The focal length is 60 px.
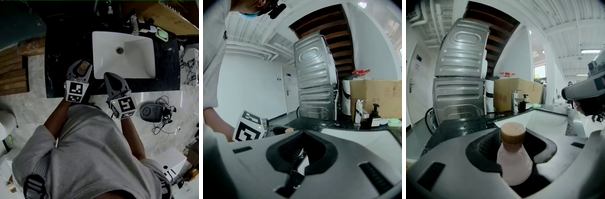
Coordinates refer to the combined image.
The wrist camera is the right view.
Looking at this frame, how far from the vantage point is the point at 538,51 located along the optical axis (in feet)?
7.774

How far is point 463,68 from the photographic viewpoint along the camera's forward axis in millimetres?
470

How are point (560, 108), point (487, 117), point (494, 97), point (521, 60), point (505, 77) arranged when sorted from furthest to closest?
1. point (521, 60)
2. point (494, 97)
3. point (505, 77)
4. point (560, 108)
5. point (487, 117)

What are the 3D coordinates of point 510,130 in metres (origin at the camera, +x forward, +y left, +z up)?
(0.080, -0.006, -0.045)

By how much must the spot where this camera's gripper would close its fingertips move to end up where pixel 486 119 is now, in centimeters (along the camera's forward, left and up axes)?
(21.3, 13.1, -6.2)

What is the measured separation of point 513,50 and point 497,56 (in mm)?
669

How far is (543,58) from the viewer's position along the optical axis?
9.380 ft

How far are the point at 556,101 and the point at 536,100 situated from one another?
3.637 ft

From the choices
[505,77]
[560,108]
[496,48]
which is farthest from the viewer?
[496,48]

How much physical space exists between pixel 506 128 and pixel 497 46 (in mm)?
2092

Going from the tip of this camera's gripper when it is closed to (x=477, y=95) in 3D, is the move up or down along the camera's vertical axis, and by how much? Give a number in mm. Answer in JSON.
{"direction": "up", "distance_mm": 96}

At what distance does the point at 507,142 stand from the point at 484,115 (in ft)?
1.119

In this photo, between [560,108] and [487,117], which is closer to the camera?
[487,117]

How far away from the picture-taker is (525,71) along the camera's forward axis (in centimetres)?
104.5

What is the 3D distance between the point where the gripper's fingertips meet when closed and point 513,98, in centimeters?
35.5

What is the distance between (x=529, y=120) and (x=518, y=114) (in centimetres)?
8.8

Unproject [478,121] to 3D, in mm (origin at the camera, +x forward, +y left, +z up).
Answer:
(297, 145, -117)

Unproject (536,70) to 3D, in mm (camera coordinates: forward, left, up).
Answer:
(3896, -2384, 2307)

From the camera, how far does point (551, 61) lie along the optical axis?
1.177 m

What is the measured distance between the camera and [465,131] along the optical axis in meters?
0.201

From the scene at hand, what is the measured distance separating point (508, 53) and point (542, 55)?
2.788 meters

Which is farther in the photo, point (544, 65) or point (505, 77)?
point (544, 65)

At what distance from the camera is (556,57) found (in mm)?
1839

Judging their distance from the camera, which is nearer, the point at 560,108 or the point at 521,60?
the point at 560,108

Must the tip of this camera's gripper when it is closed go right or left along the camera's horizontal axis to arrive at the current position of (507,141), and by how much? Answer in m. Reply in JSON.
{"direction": "left", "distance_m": 0.019}

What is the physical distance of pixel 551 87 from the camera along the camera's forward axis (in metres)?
1.288

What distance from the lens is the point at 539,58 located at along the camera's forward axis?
116.07 inches
